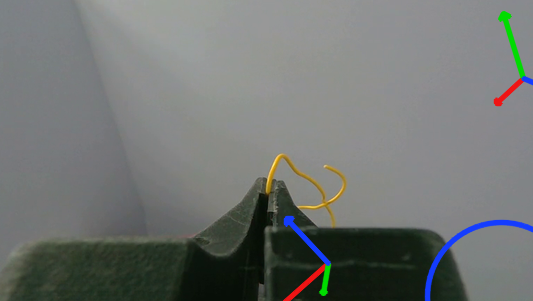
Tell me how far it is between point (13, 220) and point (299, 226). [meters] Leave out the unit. 0.896
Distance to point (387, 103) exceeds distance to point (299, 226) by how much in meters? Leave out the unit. 0.440
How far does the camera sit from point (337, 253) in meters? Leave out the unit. 0.033
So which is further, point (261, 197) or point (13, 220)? point (13, 220)
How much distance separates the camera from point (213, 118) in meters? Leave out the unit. 0.739
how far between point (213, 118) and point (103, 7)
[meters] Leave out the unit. 0.397
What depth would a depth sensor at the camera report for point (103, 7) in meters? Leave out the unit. 0.771
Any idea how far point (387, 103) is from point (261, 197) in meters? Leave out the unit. 0.473
